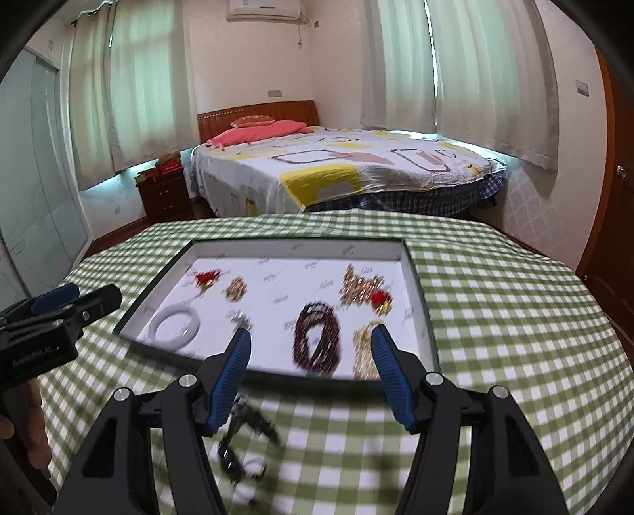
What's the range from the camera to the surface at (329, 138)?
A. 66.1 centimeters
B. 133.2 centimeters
B
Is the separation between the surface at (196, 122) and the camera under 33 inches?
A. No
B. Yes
A
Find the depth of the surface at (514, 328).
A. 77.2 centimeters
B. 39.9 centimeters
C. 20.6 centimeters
C
